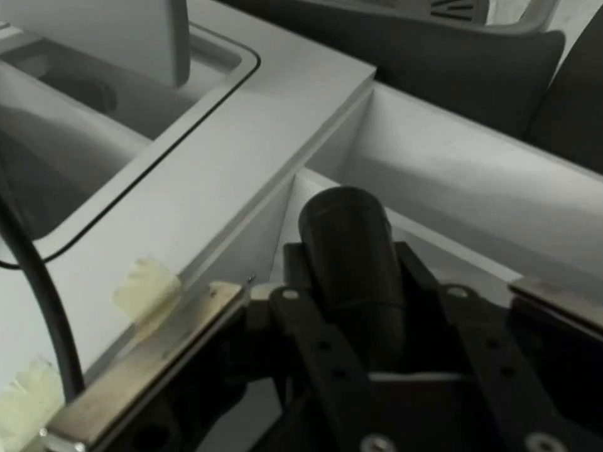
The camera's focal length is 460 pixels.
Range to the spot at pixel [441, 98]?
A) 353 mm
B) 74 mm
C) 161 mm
A
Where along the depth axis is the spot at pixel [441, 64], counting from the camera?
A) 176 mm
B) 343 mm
B
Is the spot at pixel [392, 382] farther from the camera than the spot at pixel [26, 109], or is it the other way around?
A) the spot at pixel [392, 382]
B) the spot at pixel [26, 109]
B
